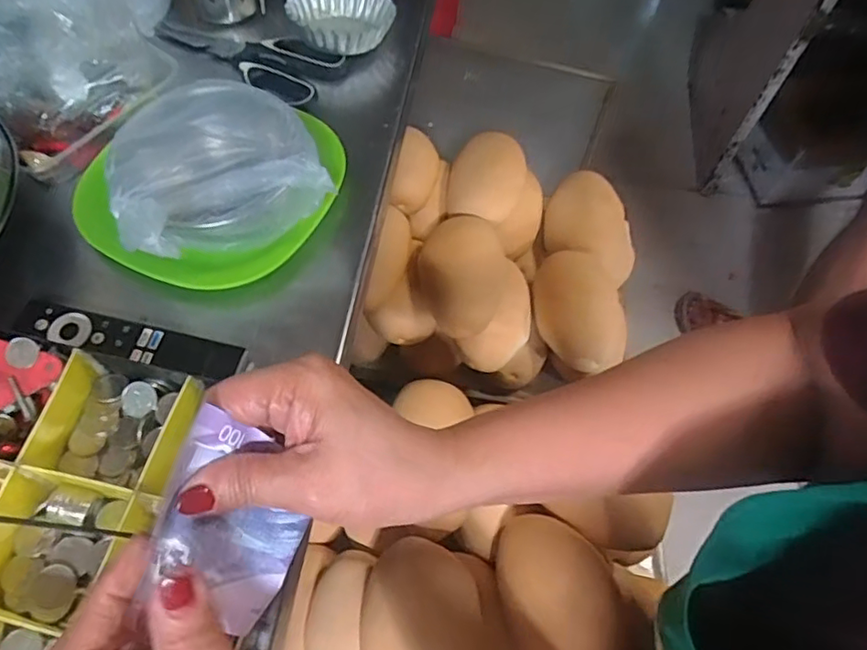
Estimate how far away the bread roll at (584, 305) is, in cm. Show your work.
Opposite edges: (578, 251), (579, 373)
Real size ≈ 14.1 cm
Size in the image = √((579 − 578)² + (373 − 251)²) = 122 px
Focal length ≈ 590 px
Depth = focal length × real size / size in the image = 590 × 14.1 / 122 = 68.2 cm
